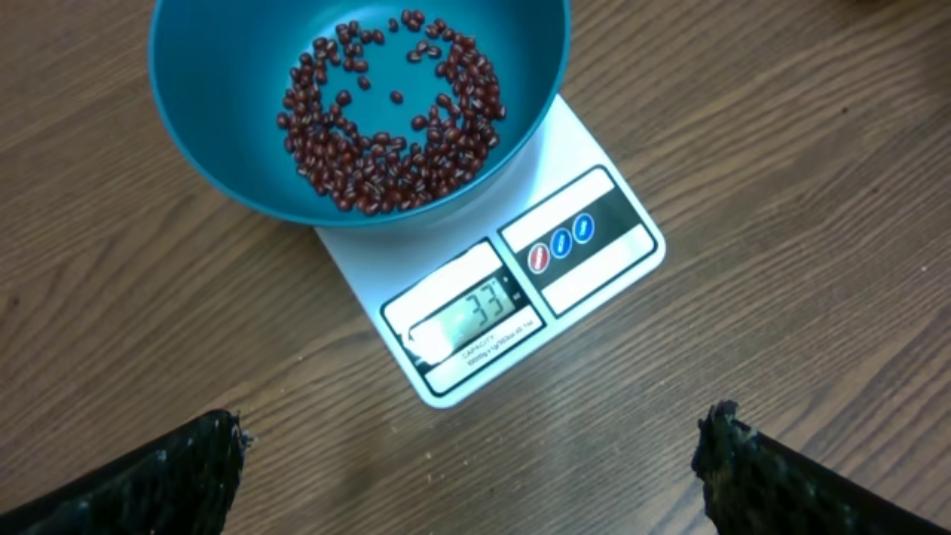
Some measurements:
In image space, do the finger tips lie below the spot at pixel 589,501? No.
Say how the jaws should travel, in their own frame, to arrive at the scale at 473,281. Left: 0.2 centimetres; down: 4.4 centimetres; forward: 15.1 centimetres.
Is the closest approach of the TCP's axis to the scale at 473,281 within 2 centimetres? No.
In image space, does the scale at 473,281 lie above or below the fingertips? Above.
